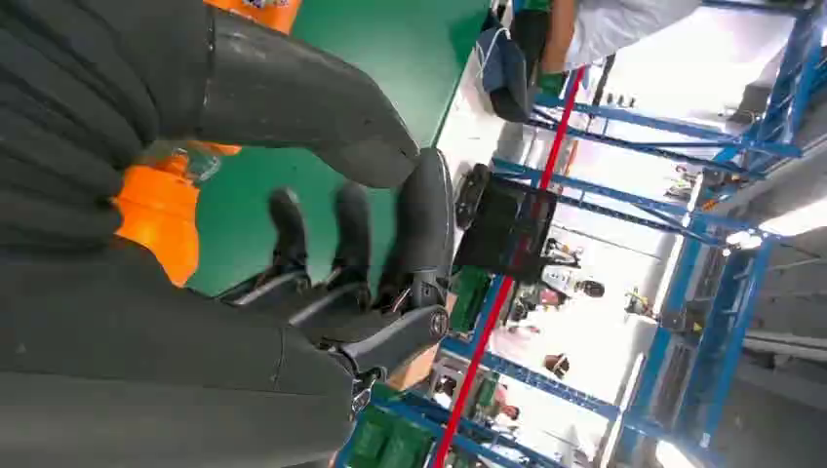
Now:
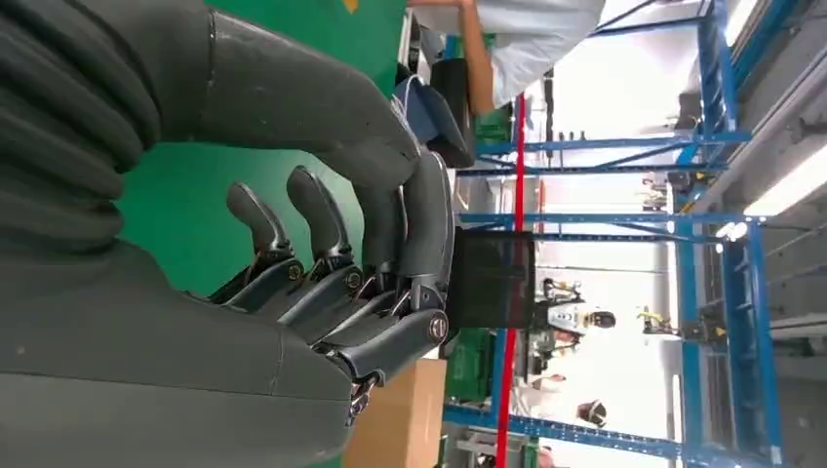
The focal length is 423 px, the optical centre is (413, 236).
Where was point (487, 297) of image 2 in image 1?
[496, 244]
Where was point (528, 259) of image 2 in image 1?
[544, 219]
